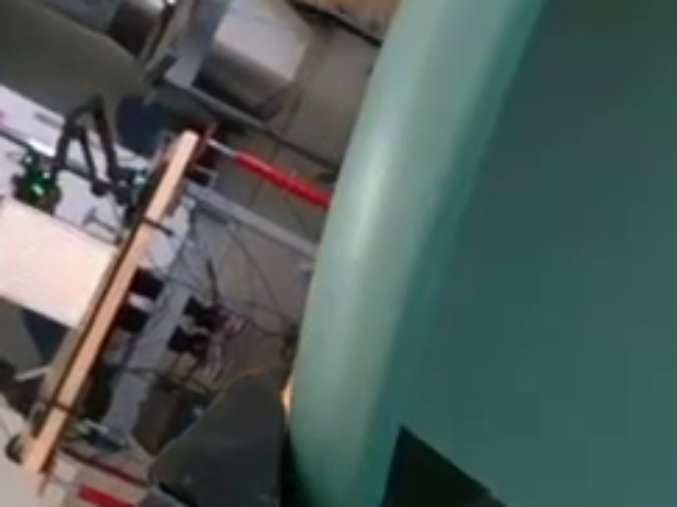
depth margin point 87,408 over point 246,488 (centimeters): 296
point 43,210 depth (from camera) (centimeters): 316
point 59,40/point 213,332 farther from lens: point 59,40
